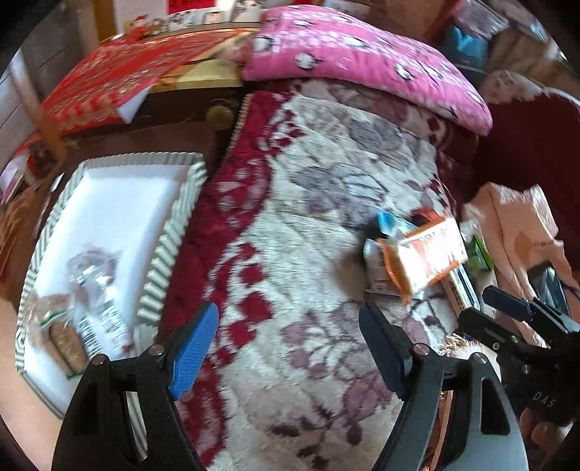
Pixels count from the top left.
How far away from the viewer does the spot at pixel (419, 193) sit?
Answer: The spot at pixel (419, 193) is at a depth of 0.313 metres.
Let me know the depth of the spot at pixel (382, 171).
Answer: The estimated depth of the spot at pixel (382, 171) from the camera is 0.311 metres.
Could you estimate how far the spot at pixel (115, 343) is from the camera?
Answer: The photo places the spot at pixel (115, 343) at a depth of 0.137 metres.
How far away does the spot at pixel (120, 354) sit from the point where this was shot?
Answer: The spot at pixel (120, 354) sits 0.133 metres from the camera.
What's the distance from my viewpoint to the spot at pixel (261, 165)?
Answer: The distance between the camera and the spot at pixel (261, 165) comes out to 0.286 metres.
